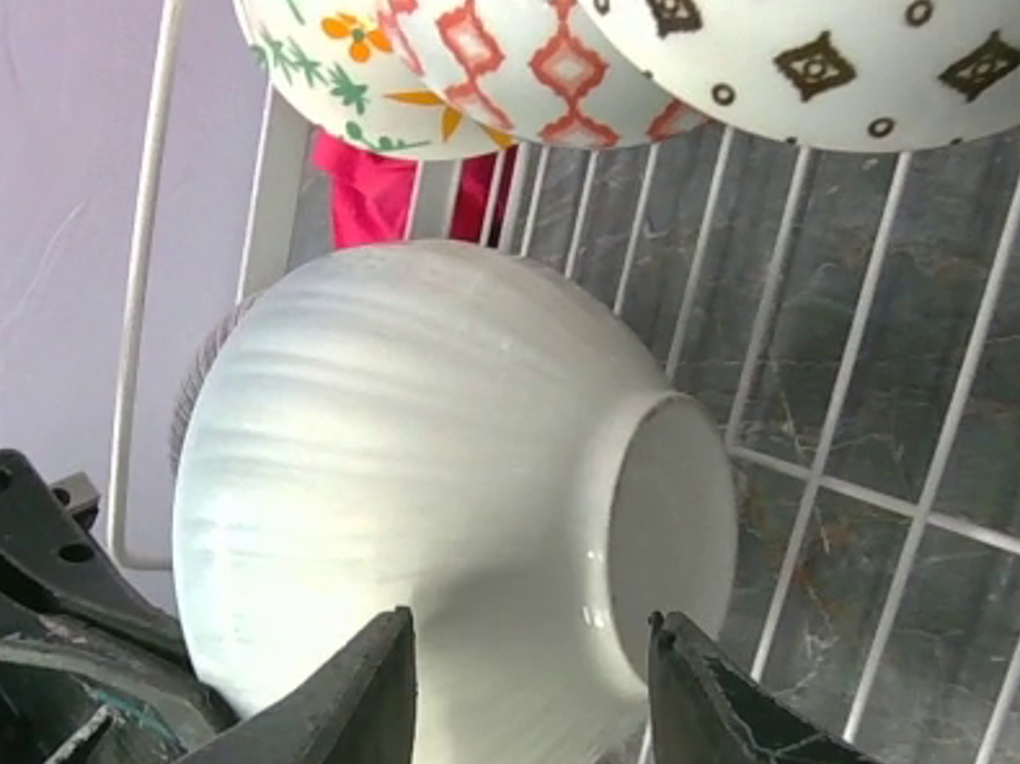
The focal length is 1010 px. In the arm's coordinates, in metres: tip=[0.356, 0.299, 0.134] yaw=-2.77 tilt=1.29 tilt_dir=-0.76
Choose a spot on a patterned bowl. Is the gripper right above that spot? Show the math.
Patterned bowl: pixel (326, 55)
Going straight down, the gripper lands at: (996, 657)
Offset right in the image ≈ -0.094 m
Offset up in the image ≈ 0.152 m
Image right, in the arm's axes = (cos(yaw), sin(yaw)) = (cos(-2.77), sin(-2.77)) = (-0.932, -0.363)
Image up, in the arm's axes = (-sin(yaw), cos(yaw)) = (0.363, -0.932)
Move = offset right × image right + offset up × image up = -0.094 × (-0.932, -0.363) + 0.152 × (0.363, -0.932) = (0.143, -0.108) m
New position = tip + move = (0.356, 0.299) + (0.143, -0.108) = (0.499, 0.191) m
Distance to move = √(0.143² + (-0.108)²) = 0.179 m
Lined up (within 0.02 m)? 0.179 ≥ 0.02, so no
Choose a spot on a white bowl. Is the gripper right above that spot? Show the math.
White bowl: pixel (861, 29)
Going straight down, the gripper lands at: (996, 657)
Offset right in the image ≈ 0.050 m (measured parallel to the ground, though from here the point appears left of the landing spot)
Offset up in the image ≈ 0.079 m
Image right, in the arm's axes = (cos(yaw), sin(yaw)) = (cos(-2.77), sin(-2.77)) = (-0.932, -0.363)
Image up, in the arm's axes = (-sin(yaw), cos(yaw)) = (0.363, -0.932)
Move = offset right × image right + offset up × image up = 0.050 × (-0.932, -0.363) + 0.079 × (0.363, -0.932) = (-0.018, -0.092) m
New position = tip + move = (0.356, 0.299) + (-0.018, -0.092) = (0.338, 0.207) m
Distance to move = √((-0.018)² + (-0.092)²) = 0.094 m
Lined up (within 0.02 m)? 0.094 ≥ 0.02, so no
